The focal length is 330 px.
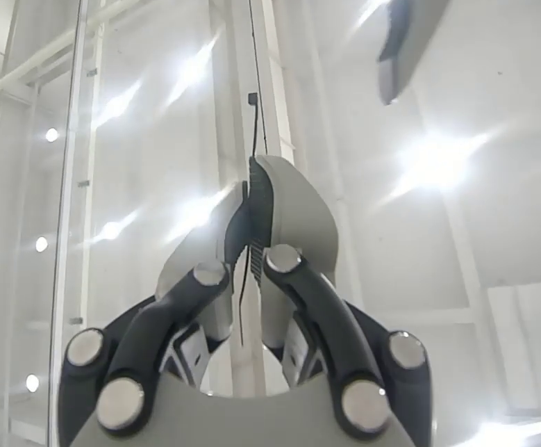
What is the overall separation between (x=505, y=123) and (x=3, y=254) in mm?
6136

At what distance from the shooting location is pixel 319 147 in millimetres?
3982

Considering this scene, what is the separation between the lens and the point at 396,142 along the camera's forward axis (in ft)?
11.840

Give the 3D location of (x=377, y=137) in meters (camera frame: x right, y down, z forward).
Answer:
(1.237, -0.949, 3.699)

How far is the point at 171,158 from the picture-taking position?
4.065 m

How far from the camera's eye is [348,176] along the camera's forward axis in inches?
151.08

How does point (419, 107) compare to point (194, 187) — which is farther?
point (194, 187)

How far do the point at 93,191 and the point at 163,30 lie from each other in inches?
96.21

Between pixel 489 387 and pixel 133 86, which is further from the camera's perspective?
pixel 133 86

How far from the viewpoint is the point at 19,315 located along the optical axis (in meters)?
4.299

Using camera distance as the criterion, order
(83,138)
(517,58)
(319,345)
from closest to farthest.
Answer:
(319,345), (517,58), (83,138)

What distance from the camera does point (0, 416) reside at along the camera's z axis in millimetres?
4147

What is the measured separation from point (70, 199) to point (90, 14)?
8.730ft

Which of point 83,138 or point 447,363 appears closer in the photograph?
point 447,363

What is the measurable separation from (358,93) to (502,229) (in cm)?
195.1

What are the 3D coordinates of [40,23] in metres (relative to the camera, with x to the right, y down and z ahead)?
(-3.387, -2.947, 4.253)

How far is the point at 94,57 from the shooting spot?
432.3cm

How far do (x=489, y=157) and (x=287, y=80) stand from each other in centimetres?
236.6

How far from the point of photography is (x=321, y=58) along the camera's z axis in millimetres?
3936

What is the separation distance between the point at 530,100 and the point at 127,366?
398.6 cm

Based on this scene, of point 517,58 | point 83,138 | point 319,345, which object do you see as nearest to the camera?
point 319,345

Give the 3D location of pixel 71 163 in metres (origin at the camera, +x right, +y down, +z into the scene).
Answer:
(-2.612, -0.781, 4.177)

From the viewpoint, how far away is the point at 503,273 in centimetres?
315.0
